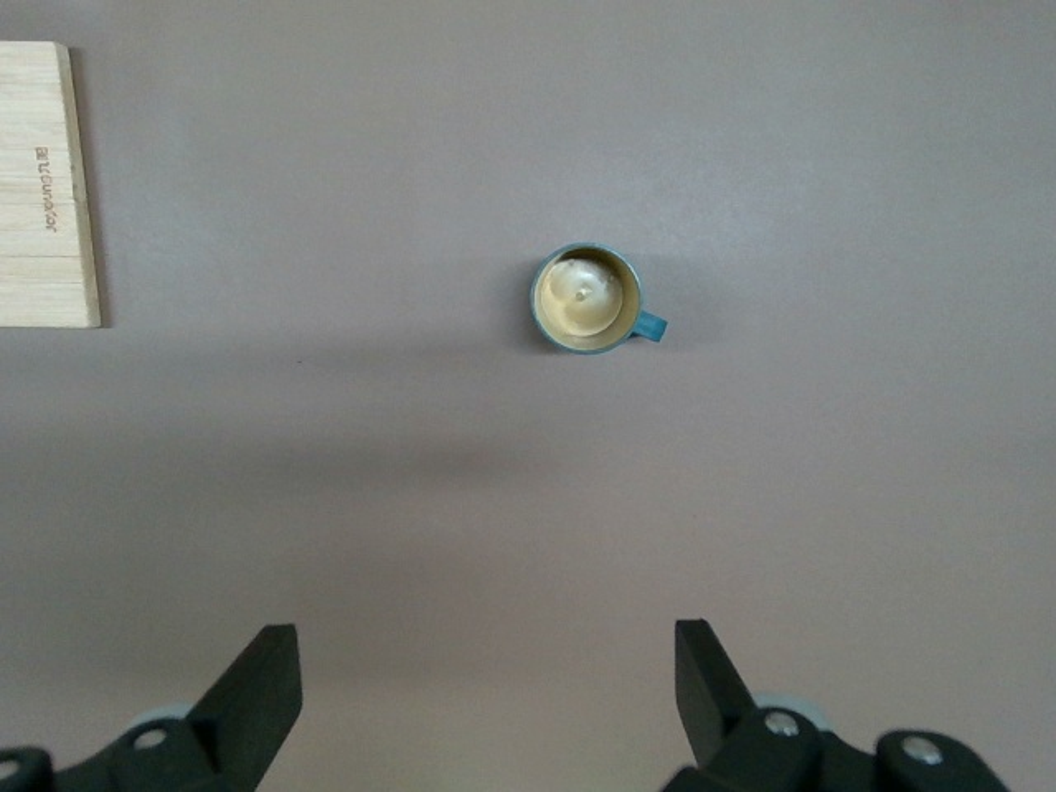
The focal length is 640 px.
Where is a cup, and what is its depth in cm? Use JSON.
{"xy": [588, 301], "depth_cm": 56.2}
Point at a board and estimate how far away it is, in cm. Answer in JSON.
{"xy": [50, 289], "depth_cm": 56.5}
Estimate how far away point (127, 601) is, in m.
0.645
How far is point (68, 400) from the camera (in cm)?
60.6
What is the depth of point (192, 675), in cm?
65.9
